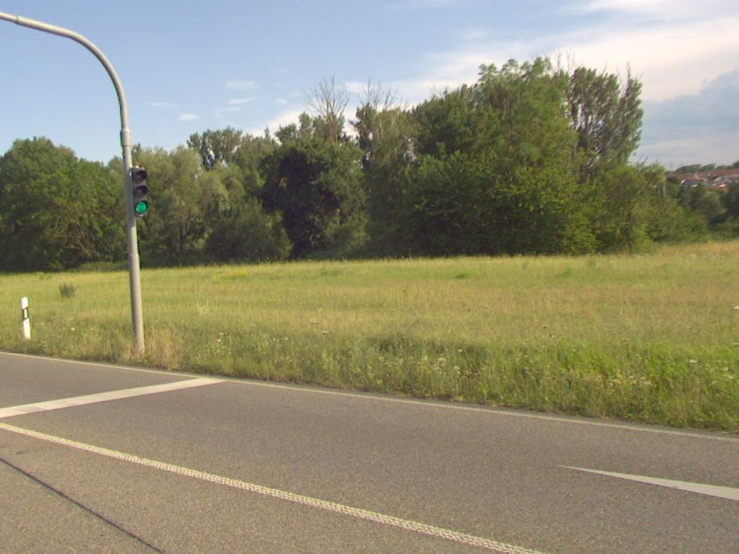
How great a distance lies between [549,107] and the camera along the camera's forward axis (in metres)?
49.4

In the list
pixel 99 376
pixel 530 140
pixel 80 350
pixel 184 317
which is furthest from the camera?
pixel 530 140

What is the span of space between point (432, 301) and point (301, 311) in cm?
271

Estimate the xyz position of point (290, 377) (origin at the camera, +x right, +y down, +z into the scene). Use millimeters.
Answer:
(-1080, 1341, 9929)

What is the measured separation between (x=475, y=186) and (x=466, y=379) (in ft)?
153

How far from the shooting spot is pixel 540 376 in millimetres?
8709

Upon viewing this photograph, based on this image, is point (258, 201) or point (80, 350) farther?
point (258, 201)

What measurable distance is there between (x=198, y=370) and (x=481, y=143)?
49.3 m

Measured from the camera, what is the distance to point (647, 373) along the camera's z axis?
8.12 meters

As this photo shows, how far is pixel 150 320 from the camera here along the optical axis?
46.7 ft

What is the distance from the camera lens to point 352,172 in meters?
69.1

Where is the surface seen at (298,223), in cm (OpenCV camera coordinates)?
(-666, -490, 6796)

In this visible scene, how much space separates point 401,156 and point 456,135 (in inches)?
247

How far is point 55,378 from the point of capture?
9.90 meters

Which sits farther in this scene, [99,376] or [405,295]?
[405,295]

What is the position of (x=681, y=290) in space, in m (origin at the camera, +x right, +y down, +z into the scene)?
(5.96, 0.23, 15.42)

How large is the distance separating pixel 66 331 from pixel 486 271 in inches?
480

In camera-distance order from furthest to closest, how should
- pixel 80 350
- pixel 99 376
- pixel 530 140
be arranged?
1. pixel 530 140
2. pixel 80 350
3. pixel 99 376

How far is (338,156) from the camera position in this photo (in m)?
67.0

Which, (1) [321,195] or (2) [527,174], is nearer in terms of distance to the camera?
(2) [527,174]

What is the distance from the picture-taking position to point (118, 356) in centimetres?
1199

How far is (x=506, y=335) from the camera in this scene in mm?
10762

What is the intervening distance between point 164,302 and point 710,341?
12.3 metres
